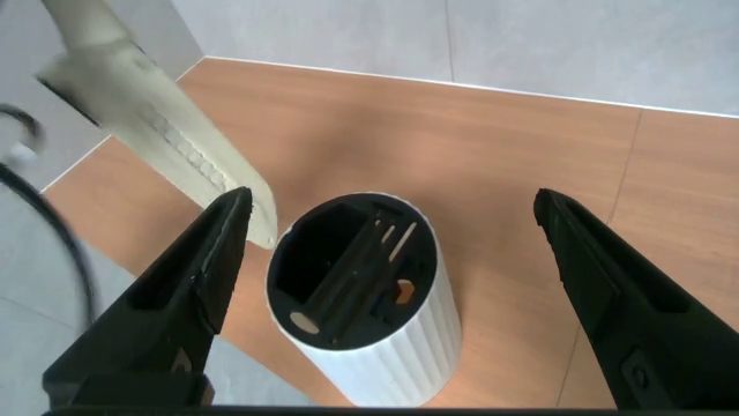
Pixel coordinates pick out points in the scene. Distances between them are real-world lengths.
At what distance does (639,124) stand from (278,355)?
24.96 inches

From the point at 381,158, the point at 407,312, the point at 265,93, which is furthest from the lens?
the point at 265,93

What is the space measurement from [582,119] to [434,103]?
0.851ft

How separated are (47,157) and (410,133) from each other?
839mm

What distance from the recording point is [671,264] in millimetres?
444

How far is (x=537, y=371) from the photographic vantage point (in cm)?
41.0

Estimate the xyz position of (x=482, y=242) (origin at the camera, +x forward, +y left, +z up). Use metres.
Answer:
(0.529, -0.160, -0.049)

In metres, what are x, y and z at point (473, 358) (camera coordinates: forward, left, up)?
(0.435, -0.123, -0.176)

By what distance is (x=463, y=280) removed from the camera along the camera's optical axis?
50.1 centimetres

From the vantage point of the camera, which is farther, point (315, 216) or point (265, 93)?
point (265, 93)

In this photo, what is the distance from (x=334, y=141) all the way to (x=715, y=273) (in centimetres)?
61.2

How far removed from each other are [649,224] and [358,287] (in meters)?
0.415

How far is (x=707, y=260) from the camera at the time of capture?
43.6 cm

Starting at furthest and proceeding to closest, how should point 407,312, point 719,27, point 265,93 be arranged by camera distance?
point 265,93, point 719,27, point 407,312

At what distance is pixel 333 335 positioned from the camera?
11.18 inches

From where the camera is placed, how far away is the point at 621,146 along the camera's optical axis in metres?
0.565

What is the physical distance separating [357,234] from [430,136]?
1.337 ft

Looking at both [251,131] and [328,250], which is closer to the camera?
[328,250]

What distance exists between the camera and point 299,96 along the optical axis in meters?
0.885

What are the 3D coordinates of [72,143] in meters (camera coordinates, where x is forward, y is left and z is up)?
(0.896, 0.710, 0.152)

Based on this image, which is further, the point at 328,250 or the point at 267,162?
the point at 267,162

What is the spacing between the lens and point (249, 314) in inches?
21.58

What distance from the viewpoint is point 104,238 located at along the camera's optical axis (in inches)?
31.47
